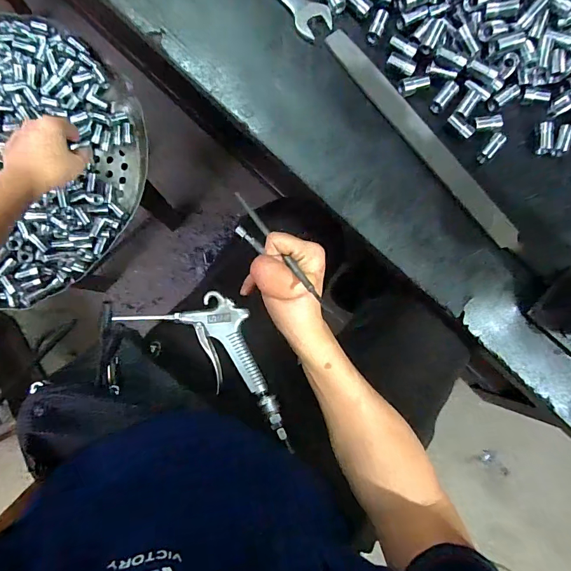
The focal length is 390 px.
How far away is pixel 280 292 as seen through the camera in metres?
0.331

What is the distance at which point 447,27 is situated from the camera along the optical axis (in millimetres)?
349

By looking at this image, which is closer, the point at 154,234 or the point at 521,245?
the point at 521,245

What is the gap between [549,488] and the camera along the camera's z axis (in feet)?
2.988

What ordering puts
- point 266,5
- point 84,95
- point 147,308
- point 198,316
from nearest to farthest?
point 266,5, point 198,316, point 84,95, point 147,308

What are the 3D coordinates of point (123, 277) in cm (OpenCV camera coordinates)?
(-37.4, -1.8, 89.0)

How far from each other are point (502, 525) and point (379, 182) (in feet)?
3.596

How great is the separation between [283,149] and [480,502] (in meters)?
1.106

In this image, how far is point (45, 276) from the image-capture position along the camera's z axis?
0.505 m

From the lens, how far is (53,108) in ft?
1.659

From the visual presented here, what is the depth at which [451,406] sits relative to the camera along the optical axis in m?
1.008

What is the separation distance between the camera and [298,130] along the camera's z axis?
1.165ft

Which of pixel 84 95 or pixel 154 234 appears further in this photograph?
pixel 154 234

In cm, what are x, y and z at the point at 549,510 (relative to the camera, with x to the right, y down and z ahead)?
(64.1, 54.5, 93.5)

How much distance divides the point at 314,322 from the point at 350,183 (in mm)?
132

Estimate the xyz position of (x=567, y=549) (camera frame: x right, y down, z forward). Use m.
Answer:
(0.695, 0.650, 0.949)

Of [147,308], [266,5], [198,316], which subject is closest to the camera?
[266,5]

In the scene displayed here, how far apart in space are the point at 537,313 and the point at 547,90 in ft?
0.683

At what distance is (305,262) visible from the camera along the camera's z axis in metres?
0.343

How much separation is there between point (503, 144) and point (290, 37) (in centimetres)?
21.6

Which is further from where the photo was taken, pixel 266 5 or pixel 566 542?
pixel 566 542

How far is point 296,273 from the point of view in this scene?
33.4 centimetres

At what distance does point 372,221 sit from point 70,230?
395 millimetres
